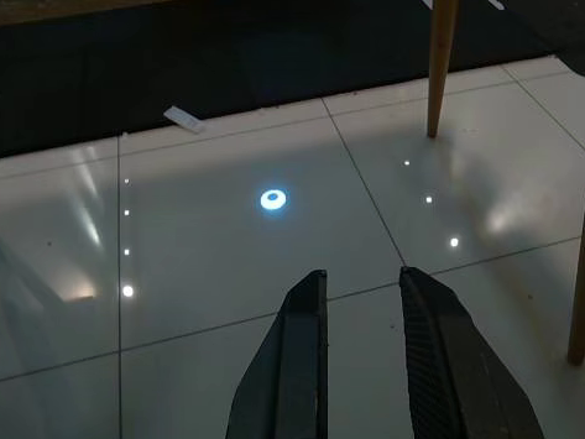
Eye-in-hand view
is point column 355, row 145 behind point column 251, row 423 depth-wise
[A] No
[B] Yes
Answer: B
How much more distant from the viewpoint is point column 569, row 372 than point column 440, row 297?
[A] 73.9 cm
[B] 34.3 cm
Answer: A
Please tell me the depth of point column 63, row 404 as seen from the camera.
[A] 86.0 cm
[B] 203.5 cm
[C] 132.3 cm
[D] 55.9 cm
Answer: A
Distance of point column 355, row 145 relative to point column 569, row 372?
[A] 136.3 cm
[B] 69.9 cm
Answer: B
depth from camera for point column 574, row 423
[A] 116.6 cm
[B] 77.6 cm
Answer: B
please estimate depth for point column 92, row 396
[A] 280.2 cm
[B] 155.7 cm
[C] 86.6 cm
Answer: C
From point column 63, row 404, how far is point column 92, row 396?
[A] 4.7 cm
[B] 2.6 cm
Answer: A
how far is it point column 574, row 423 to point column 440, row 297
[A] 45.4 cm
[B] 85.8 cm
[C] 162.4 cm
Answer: B
